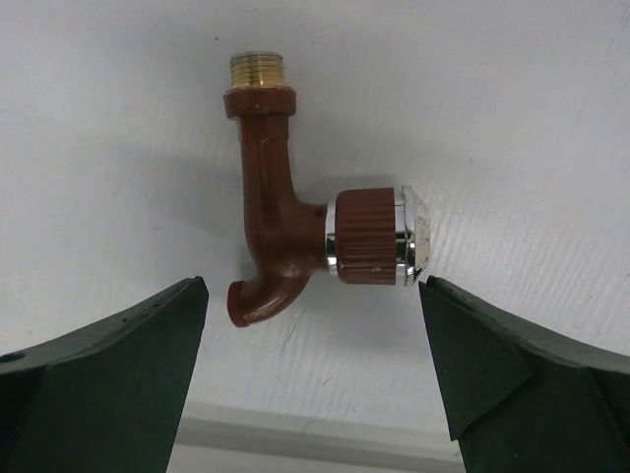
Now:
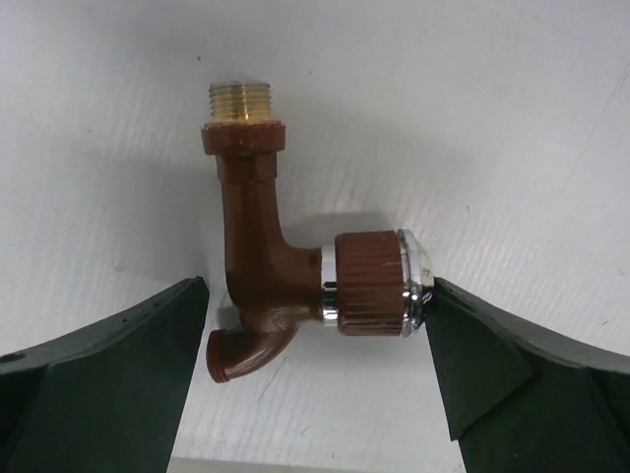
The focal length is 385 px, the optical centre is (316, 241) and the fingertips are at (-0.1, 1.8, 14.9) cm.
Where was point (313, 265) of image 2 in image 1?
[318, 216]
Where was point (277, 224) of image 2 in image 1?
[288, 181]
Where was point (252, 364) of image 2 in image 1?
[269, 308]
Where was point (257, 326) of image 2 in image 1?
[272, 273]
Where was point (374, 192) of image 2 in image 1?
[378, 155]
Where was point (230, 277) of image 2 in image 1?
[248, 228]
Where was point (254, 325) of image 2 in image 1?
[270, 273]
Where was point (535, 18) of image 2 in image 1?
out of view
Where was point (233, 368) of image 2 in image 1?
[252, 313]
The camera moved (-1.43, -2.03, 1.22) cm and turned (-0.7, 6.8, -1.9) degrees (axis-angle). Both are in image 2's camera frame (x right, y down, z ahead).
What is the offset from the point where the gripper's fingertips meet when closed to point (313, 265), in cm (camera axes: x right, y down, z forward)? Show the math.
In image 1: (318, 216)
Lens distortion: small
Without the rotation = (318, 216) rotated by (0.7, -6.8, 1.9) degrees = (273, 210)
Disparity in y = 210 - 265 = -55 px
Pixels from centre = 210 - 241 = -31 px
Depth = (focal length * move down - pixels from centre * move ahead) / disparity = (385 * (-2.03) - (-31) * 1.22) / (-55) = (-781.55 - (-37.82)) / (-55) = -743.73 / (-55) = 13.5 cm
Right of the camera = (x - centre x) * depth / focal length = (313 - 316) * 13.5 / 385 = -0.1 cm
Down from the camera = (y - centre y) * depth / focal length = (265 - 241) * 13.5 / 385 = 0.8 cm
From the fingertips = (right, down, depth) - fingertips = (-0.1, 0.8, 13.5) - (-0.1, 1.8, 14.9) = (0.0, -1.0, -1.4) cm
If I closed now, would that point be between the fingertips? maybe
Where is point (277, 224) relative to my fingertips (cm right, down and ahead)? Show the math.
In image 1: (288, 181)
Lens distortion: small
Without the rotation = (288, 181) rotated by (0.7, -6.8, 1.9) degrees = (243, 174)
Disparity in y = 174 - 224 = -50 px
Pixels from centre = 174 - 241 = -67 px
Depth = (focal length * move down - pixels from centre * move ahead) / disparity = (385 * (-2.03) - (-67) * 1.22) / (-50) = (-781.55 - (-81.74)) / (-50) = -699.81 / (-50) = 14.0 cm
Right of the camera = (x - centre x) * depth / focal length = (277 - 316) * 14.0 / 385 = -1.4 cm
Down from the camera = (y - centre y) * depth / focal length = (224 - 241) * 14.0 / 385 = -0.6 cm
From the fingertips = (right, down, depth) - fingertips = (-1.4, -0.6, 14.0) - (-0.1, 1.8, 14.9) = (-1.3, -2.4, -0.9) cm
If I closed now, would that point be between the fingertips? no
